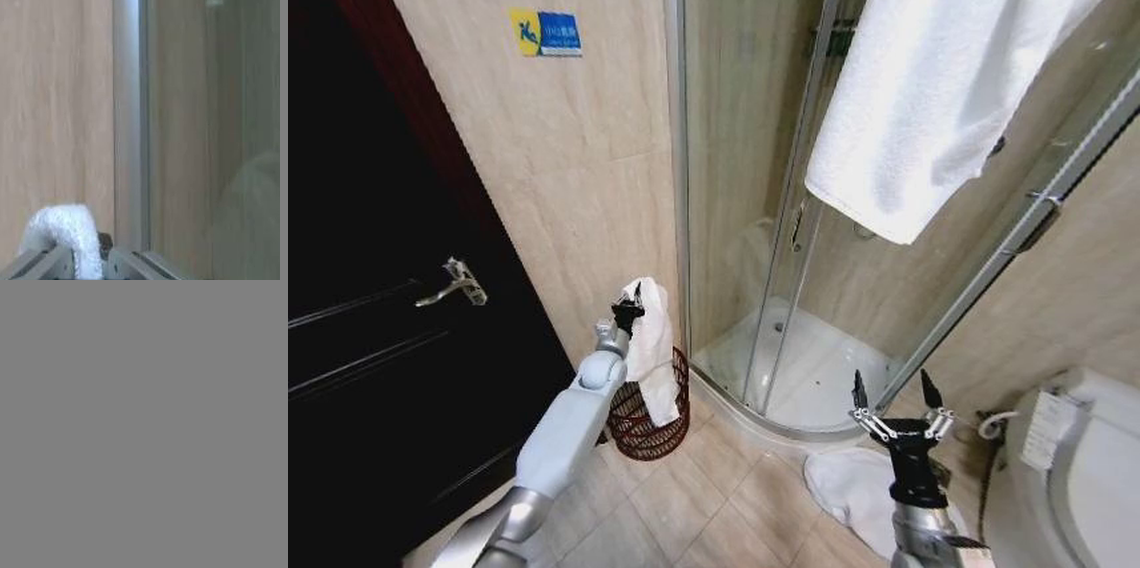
Estimate how far from the lens the point at (x=76, y=93) is. Use mm. Roughly is fine. Number only. 386
camera to the point at (x=49, y=23) distance pls
Use mm. Roughly is fine. Number only. 350
Tell me how far into the scene the point at (x=166, y=213) sits, measured from the camera. Use mm. Roughly is fine. Number only. 451
Is the point at (x=134, y=75) nearer to the point the photo was taken from than the point at (x=8, y=137)? No.
Quick one: depth of the point at (x=154, y=236)? Use mm. Roughly is fine. Number only. 455
What's the distance to the point at (x=91, y=120) from the camera position? Use mm. Roughly is fine. Number only. 408
